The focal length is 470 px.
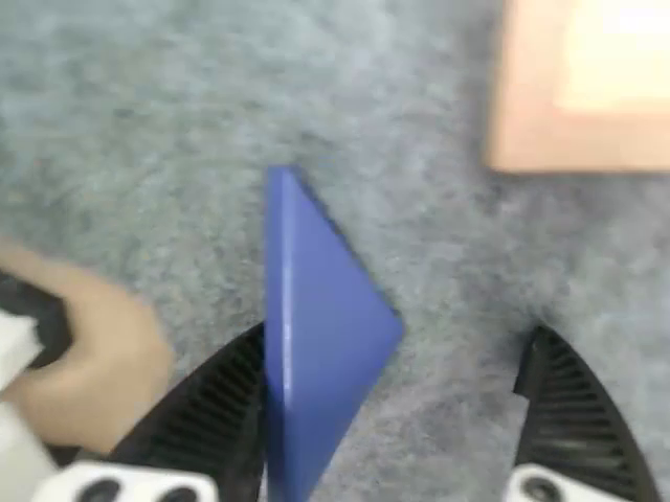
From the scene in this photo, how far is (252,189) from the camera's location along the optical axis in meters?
0.11

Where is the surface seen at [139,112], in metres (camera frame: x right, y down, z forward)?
(-0.044, -0.030, 0.103)

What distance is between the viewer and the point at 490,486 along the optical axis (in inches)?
5.96

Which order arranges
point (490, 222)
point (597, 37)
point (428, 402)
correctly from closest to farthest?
1. point (597, 37)
2. point (490, 222)
3. point (428, 402)

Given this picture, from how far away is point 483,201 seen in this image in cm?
11.1

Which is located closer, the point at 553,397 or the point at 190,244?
the point at 553,397

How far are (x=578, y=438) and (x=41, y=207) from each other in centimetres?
12.6

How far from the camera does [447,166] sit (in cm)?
10.7

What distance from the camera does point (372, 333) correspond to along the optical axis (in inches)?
4.75

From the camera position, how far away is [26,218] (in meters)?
0.11

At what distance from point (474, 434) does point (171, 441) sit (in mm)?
94

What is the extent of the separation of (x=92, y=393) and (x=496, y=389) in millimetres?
116

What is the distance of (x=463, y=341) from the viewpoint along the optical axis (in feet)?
0.42

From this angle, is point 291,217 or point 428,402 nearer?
point 291,217

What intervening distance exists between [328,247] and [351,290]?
1.3 centimetres

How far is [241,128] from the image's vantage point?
0.10 meters

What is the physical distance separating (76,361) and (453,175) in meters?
0.11

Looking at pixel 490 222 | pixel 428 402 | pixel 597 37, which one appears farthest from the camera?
pixel 428 402

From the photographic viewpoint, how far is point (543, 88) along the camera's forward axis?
9.4cm

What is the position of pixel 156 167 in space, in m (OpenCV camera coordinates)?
(-0.043, -0.019, 0.108)

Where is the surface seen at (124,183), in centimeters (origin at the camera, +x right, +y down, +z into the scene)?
(-5.1, -1.6, 11.0)

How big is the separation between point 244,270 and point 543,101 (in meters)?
0.08

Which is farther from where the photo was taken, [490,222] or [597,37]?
[490,222]
